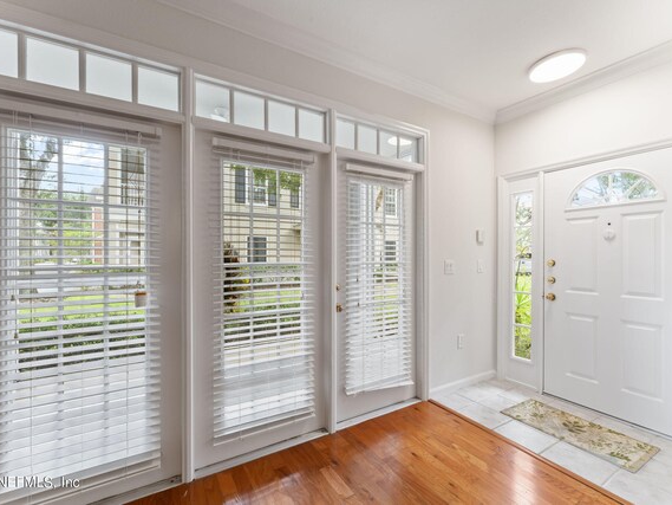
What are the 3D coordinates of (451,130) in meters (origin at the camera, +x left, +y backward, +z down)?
(-1.04, -2.83, -1.09)

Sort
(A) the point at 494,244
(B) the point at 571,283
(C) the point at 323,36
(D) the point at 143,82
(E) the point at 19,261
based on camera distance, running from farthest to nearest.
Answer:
(A) the point at 494,244 → (B) the point at 571,283 → (C) the point at 323,36 → (D) the point at 143,82 → (E) the point at 19,261

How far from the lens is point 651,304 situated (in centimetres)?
223

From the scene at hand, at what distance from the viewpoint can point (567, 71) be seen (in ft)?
7.68

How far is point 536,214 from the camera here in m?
2.84

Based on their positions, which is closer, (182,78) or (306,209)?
(182,78)

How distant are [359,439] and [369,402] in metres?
0.34

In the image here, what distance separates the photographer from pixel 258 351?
1.91 metres

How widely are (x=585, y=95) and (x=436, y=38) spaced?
141 cm

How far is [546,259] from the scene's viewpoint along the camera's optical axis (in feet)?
9.18

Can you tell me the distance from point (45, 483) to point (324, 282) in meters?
1.70

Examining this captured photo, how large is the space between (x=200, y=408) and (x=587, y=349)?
2890 millimetres

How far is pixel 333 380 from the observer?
7.05ft

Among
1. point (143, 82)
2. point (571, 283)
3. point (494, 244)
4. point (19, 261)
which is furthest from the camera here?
point (494, 244)

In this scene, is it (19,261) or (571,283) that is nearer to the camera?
(19,261)

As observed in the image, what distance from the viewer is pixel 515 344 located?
303 centimetres

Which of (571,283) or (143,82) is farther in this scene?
(571,283)

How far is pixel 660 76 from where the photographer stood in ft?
7.08

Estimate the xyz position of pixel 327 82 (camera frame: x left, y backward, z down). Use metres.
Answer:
(0.06, -2.16, -1.18)

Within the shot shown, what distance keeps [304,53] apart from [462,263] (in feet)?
7.04

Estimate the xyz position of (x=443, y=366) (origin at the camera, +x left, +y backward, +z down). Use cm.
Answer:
(-95, -279, 101)

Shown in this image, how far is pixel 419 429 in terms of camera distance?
2.23 metres

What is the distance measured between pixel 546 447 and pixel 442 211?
1822 millimetres
